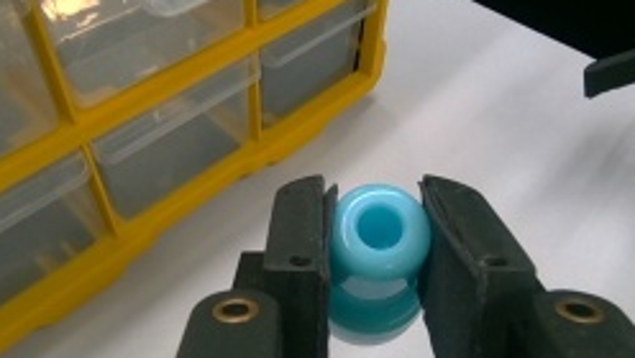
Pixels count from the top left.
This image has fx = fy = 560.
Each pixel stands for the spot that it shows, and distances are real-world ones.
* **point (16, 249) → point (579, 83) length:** 0.483 m
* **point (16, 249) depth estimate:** 0.293 m
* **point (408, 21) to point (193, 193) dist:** 0.314 m
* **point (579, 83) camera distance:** 0.522 m
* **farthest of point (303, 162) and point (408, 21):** point (408, 21)
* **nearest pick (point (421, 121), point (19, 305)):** point (19, 305)
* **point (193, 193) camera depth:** 0.372 m
